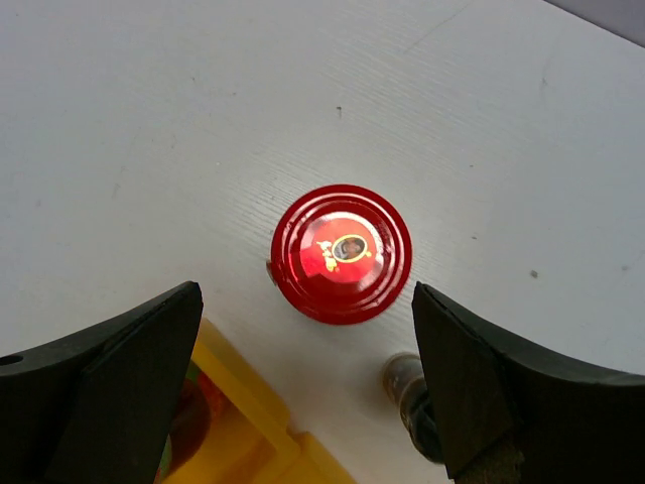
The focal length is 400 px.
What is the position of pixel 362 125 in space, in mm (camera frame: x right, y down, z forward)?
(33, -101, 325)

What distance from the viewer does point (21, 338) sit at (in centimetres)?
31.1

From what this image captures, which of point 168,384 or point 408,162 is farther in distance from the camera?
point 408,162

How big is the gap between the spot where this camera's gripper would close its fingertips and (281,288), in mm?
34

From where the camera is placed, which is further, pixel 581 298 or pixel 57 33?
pixel 57 33

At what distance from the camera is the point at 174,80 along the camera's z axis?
329 mm

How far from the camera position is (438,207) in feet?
1.046

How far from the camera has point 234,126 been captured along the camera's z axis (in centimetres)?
32.5

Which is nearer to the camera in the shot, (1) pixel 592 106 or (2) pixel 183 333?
(2) pixel 183 333

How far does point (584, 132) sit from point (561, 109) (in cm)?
2.6

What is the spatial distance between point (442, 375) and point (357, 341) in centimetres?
20.2

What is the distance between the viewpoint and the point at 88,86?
0.329m

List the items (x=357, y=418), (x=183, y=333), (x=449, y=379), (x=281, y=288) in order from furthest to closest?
(x=357, y=418) > (x=281, y=288) > (x=183, y=333) > (x=449, y=379)

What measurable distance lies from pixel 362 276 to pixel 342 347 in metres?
0.145

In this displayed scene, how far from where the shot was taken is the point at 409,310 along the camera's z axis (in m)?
0.312

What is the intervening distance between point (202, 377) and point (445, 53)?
1.028ft

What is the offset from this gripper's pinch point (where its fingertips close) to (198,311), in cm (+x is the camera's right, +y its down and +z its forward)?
(-4.0, 0.7, -0.5)

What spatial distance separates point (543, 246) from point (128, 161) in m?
0.345

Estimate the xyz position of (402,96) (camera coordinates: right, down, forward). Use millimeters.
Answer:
(66, -126, 327)

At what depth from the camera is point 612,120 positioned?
12.79 inches

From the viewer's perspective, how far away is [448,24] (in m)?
0.333

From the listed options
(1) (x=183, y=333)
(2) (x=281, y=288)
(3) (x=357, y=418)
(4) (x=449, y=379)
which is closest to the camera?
(4) (x=449, y=379)

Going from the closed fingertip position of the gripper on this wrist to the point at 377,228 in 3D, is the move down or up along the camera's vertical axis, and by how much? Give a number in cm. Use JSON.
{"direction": "up", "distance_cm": 2.6}

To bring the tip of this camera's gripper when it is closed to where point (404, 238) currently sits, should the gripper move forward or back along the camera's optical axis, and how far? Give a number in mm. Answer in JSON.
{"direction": "forward", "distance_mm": 34}

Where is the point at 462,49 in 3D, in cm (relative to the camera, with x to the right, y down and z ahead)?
(11.8, -16.7, 33.1)

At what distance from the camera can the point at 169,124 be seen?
326mm

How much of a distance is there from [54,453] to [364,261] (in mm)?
133
